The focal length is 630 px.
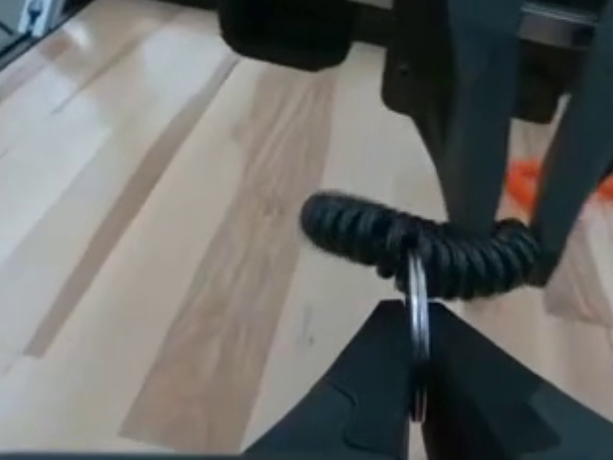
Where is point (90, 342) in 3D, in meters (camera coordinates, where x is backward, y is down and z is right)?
(-0.271, 0.047, -0.090)

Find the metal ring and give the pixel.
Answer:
[412,294]

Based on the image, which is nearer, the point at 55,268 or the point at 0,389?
the point at 0,389

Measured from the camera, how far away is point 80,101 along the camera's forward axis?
410 millimetres

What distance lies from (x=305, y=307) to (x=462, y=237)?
0.20 m

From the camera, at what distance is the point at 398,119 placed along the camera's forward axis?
1.458 ft

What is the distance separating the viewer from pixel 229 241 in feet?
1.07

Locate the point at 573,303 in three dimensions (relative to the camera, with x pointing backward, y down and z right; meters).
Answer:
(-0.321, 0.039, 0.140)

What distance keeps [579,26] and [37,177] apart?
0.959ft

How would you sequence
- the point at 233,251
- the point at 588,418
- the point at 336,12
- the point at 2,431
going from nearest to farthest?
the point at 588,418 < the point at 336,12 < the point at 2,431 < the point at 233,251

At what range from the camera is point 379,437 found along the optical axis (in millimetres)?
61

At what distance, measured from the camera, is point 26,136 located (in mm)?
376

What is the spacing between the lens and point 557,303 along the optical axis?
1.048ft

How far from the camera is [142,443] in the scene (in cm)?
23.8

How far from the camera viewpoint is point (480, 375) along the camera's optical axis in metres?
0.07

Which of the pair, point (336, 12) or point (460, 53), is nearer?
point (460, 53)

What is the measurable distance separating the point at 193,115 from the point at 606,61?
32.0 centimetres

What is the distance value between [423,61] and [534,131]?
351 millimetres
